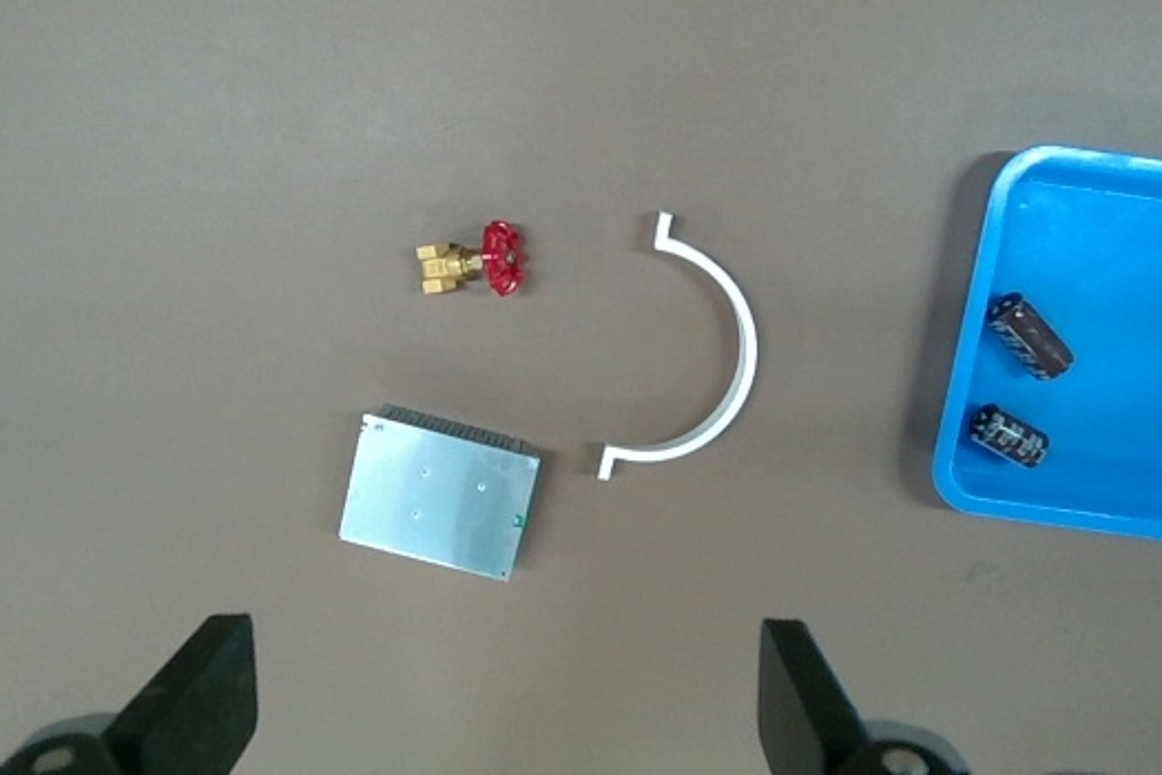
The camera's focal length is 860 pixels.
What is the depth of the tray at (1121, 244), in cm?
60.6
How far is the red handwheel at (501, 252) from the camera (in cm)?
59.7
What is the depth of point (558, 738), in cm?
69.1
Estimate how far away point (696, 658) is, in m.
0.675
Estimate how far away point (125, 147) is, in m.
0.621
